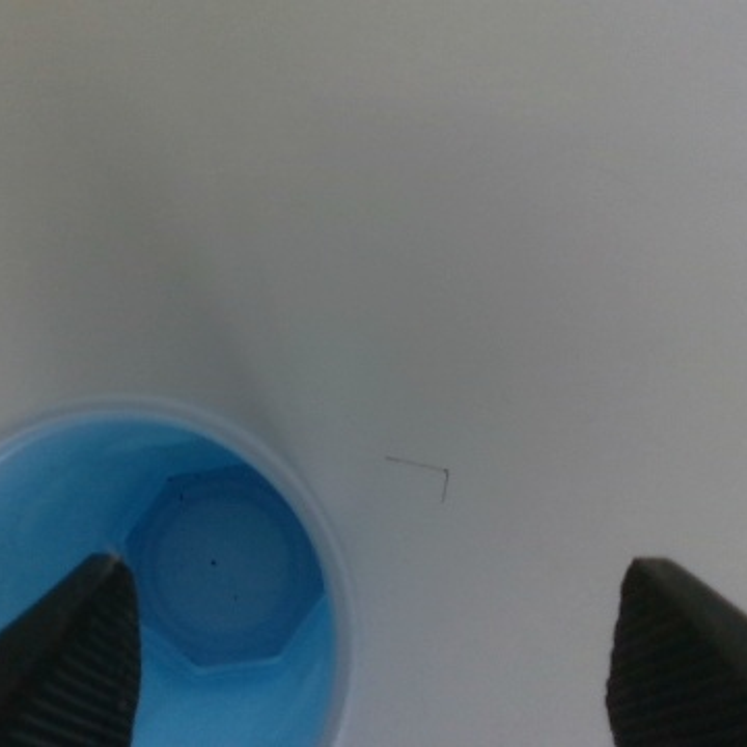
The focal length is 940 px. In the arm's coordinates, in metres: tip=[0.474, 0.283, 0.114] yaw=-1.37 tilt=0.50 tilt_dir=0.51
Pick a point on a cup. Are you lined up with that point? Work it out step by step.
Cup: at (216, 561)
Going straight down, the gripper lands at: (423, 561)
Offset right in the image ≈ -0.046 m
Offset up in the image ≈ 0.000 m
Image right, in the arm's axes = (cos(yaw), sin(yaw)) = (cos(-1.37), sin(-1.37)) = (0.199, -0.980)
Image up, in the arm's axes = (-sin(yaw), cos(yaw)) = (0.980, 0.199)
Move = offset right × image right + offset up × image up = -0.046 × (0.199, -0.980) + 0.000 × (0.980, 0.199) = (-0.009, 0.045) m
New position = tip + move = (0.474, 0.283) + (-0.009, 0.045) = (0.465, 0.328) m
Distance to move = √((-0.009)² + 0.045²) = 0.046 m
Lined up (within 0.02 m)? 0.046 ≥ 0.02, so no
